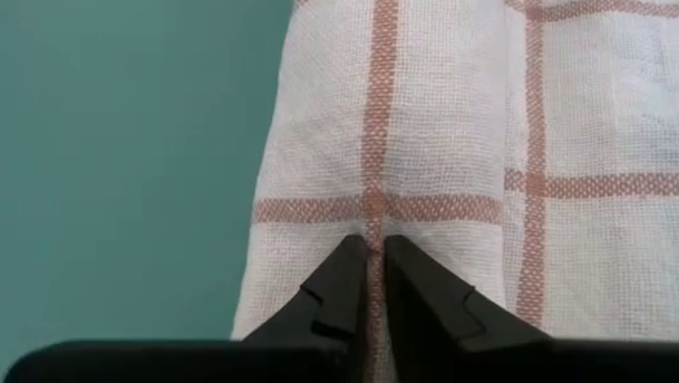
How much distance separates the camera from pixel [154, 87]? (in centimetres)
12.7 centimetres
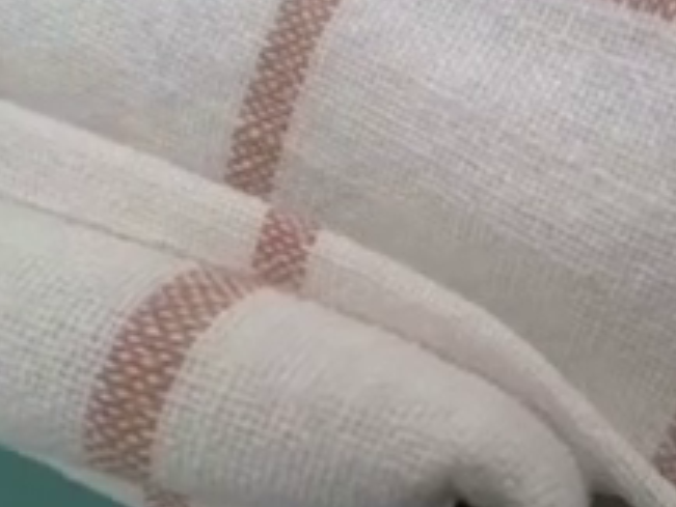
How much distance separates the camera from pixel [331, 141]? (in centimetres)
14.6 centimetres
